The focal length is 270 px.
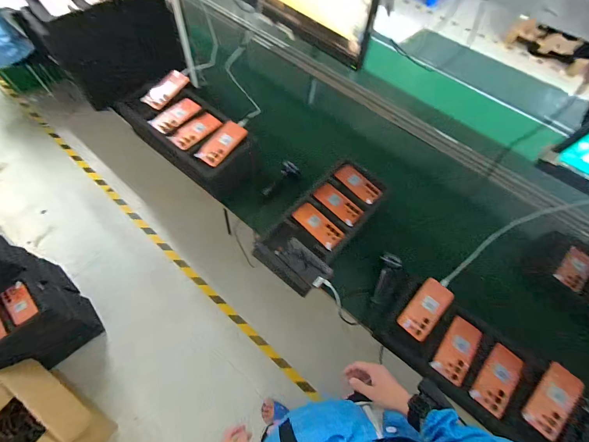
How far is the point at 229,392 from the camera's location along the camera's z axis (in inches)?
55.24

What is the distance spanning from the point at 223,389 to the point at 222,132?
1.290m

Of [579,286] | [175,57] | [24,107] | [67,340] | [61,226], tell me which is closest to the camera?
[579,286]

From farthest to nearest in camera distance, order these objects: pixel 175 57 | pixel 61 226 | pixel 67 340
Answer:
pixel 61 226 → pixel 67 340 → pixel 175 57

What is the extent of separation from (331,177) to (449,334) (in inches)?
24.33

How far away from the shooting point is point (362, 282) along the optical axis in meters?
0.832

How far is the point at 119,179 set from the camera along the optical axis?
74.70 inches

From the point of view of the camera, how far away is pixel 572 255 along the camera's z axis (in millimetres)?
822

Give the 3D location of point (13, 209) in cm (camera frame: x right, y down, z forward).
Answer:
(-183.6, -7.8, 175.5)

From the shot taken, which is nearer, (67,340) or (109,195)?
(67,340)

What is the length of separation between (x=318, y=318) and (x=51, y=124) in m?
2.390

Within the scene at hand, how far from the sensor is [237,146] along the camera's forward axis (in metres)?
0.929

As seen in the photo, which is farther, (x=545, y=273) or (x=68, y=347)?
(x=68, y=347)

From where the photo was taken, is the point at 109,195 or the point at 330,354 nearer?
the point at 330,354

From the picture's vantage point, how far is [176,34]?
1083 millimetres

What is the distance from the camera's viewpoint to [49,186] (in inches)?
73.48

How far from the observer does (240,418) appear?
52.27 inches

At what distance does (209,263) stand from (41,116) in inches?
69.07

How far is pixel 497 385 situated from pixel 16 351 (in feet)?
5.658

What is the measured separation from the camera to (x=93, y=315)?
1416 mm

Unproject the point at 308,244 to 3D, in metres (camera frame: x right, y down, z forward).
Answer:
(0.045, 0.075, 0.849)

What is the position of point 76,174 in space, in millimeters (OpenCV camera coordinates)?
(-1559, -330, 1919)

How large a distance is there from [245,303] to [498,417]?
1246 mm
